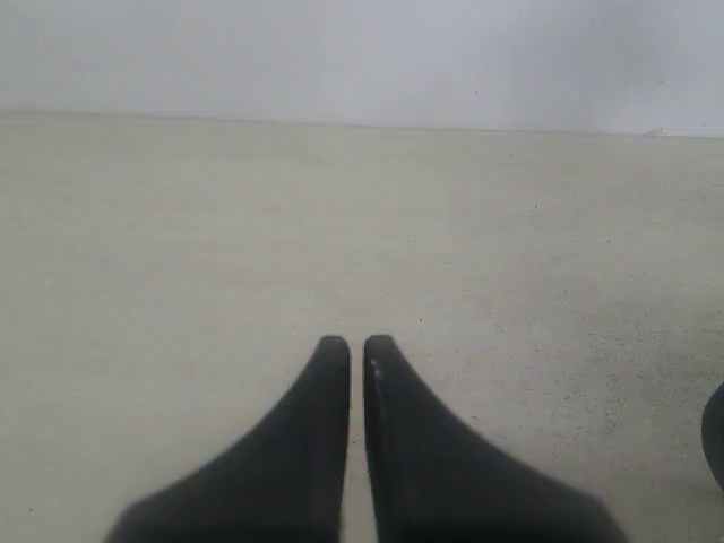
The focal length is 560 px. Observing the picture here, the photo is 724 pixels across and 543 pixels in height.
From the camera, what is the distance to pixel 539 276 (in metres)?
0.428

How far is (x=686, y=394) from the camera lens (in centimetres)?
34.2

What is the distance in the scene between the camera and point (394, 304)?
394mm

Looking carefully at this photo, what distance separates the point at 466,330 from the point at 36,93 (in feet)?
1.773

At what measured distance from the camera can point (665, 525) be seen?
0.275 meters

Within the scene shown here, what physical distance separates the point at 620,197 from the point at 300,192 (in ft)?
0.988

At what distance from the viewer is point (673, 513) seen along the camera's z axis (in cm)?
28.0

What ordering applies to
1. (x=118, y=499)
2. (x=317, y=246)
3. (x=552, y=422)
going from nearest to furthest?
1. (x=118, y=499)
2. (x=552, y=422)
3. (x=317, y=246)

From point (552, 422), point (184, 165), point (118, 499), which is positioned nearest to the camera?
point (118, 499)

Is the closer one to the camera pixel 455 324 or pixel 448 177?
pixel 455 324

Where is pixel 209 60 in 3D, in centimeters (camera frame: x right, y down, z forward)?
(-16.0, -19.9, 59.9)

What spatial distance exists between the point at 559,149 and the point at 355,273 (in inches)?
12.35

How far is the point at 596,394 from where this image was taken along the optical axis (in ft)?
1.111

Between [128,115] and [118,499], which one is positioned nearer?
[118,499]

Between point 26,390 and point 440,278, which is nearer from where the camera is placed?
point 26,390

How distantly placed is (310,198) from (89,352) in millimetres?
227

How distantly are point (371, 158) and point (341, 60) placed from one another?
0.118 metres

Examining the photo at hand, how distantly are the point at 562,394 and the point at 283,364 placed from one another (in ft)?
0.559

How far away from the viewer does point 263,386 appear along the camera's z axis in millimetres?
333

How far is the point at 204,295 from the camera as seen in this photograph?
0.394m

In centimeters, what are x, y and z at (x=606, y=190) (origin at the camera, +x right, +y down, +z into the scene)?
(23.7, -5.3, 53.8)

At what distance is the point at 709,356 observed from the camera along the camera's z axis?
0.369m

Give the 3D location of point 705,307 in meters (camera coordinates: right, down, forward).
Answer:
(0.250, 0.044, 0.408)
